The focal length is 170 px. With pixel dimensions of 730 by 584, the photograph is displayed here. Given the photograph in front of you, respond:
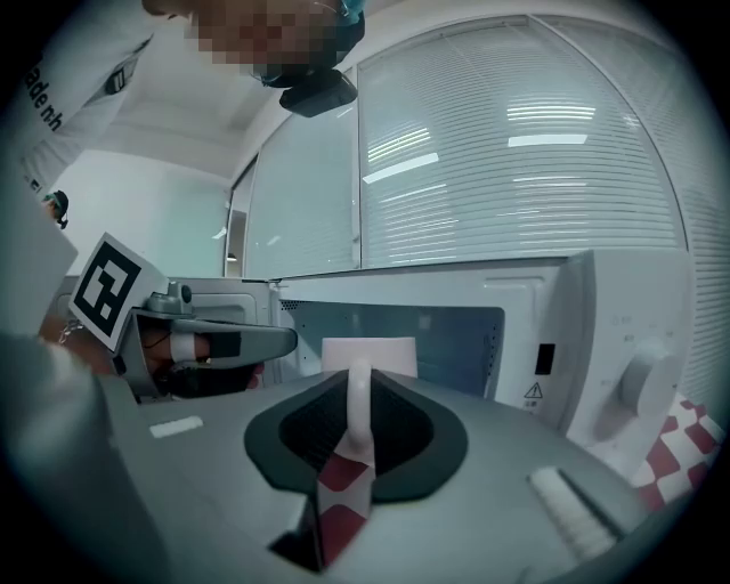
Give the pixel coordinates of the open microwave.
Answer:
[457, 339]

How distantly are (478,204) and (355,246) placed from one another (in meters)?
0.418

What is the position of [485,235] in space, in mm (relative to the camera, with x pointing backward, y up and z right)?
(-408, 148, 331)

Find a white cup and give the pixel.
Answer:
(368,354)

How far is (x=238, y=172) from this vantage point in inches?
68.55

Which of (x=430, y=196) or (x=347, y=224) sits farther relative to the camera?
(x=347, y=224)

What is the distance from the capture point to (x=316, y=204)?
30.39 inches

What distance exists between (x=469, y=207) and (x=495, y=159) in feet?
0.615

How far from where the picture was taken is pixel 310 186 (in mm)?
804

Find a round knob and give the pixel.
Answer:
(637, 387)

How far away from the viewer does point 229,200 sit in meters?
1.980

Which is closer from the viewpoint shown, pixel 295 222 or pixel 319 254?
pixel 319 254

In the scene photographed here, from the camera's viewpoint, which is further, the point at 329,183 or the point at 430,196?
the point at 329,183

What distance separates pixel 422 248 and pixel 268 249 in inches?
39.70

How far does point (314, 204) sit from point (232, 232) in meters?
2.230

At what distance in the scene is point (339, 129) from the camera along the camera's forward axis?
2.312 feet

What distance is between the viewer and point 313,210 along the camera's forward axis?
783mm

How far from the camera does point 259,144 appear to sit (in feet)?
4.607

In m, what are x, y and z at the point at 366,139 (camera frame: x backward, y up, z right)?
(-0.614, 0.656, 0.006)

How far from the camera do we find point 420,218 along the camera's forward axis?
50.8 centimetres
